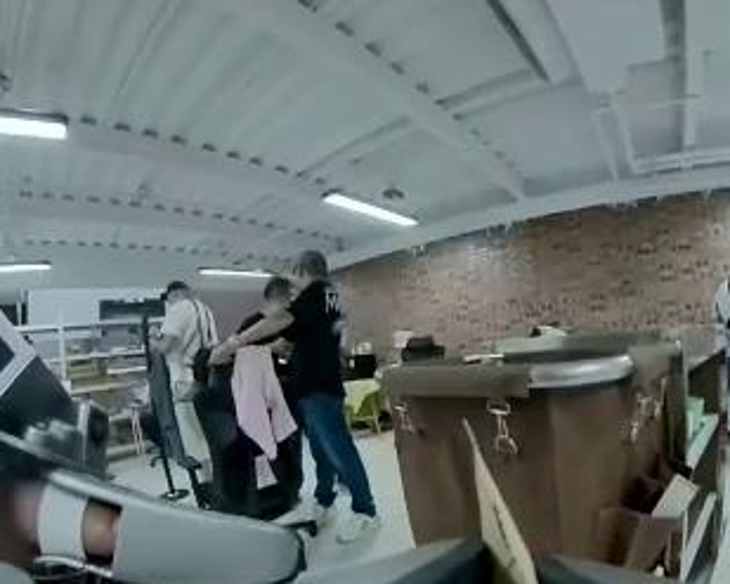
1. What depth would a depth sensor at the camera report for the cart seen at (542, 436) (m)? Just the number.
0.30
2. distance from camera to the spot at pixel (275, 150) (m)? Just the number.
3.39
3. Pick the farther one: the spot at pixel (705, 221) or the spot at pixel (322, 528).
spot at pixel (705, 221)
